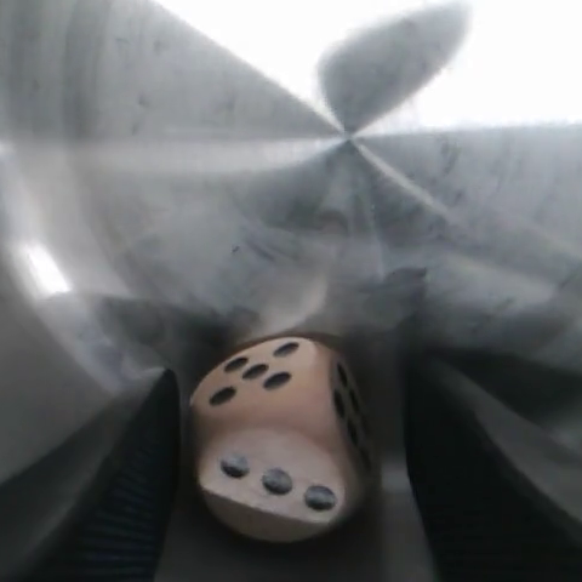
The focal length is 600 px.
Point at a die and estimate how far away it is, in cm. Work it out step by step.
Position in the image: (284, 448)
Edges: (258, 343), (301, 538)
Apparent span = sqrt((301 - 258)**2 + (538 - 343)**2) = 200 px
Real span ~ 3.7 cm
Depth = focal length * real span / apparent span = 600 * 3.7 / 200 = 11.1 cm
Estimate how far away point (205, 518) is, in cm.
11.7
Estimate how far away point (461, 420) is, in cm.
9.0
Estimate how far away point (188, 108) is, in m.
0.12
